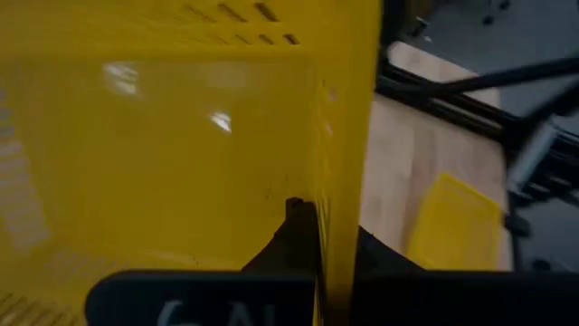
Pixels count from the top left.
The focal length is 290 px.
Operator: For this photo, is the spot at pixel x=525, y=109 or the spot at pixel x=301, y=229 closer to the camera?
Robot: The spot at pixel x=301, y=229.
Operator: Give me the range from the camera to the spot at pixel x=213, y=105. (Unit: inches)
Robot: 7.0 inches.
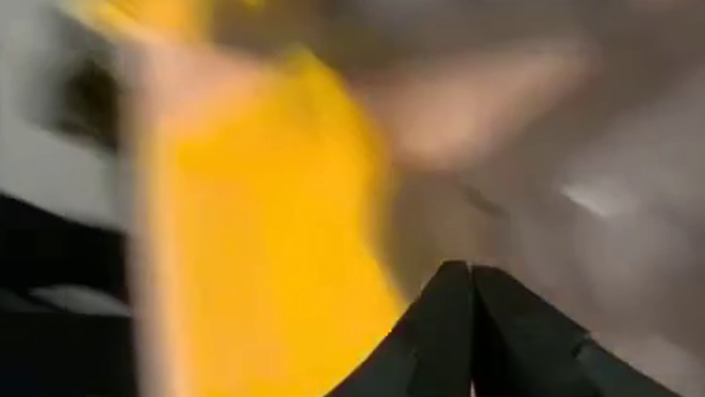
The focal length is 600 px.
Operator: For this photo, is the spot at pixel x=401, y=195 or the spot at pixel x=590, y=229 closer to the camera?
Robot: The spot at pixel x=590, y=229.
Operator: Give me the range from the camera to the spot at pixel x=425, y=223. (Unit: inches)
Robot: 11.1 inches.
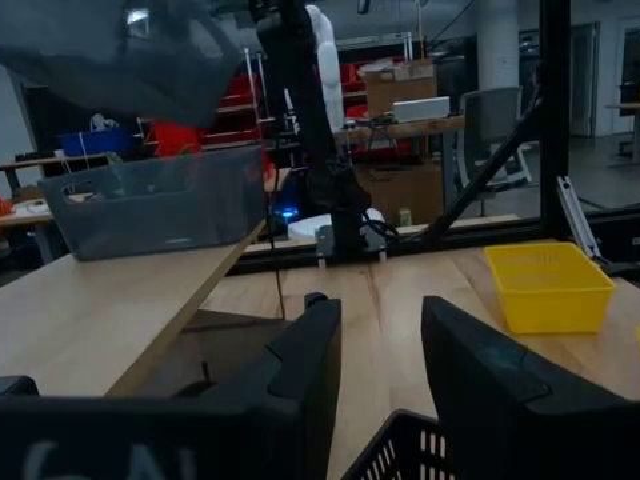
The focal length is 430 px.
Operator: For this photo, is the spot at pixel x=82, y=358 or the spot at pixel x=504, y=56 closer to the camera?
Robot: The spot at pixel x=82, y=358.
Operator: Give me the range from the camera to the spot at pixel x=607, y=330. (Unit: inches)
Robot: 18.3 inches.
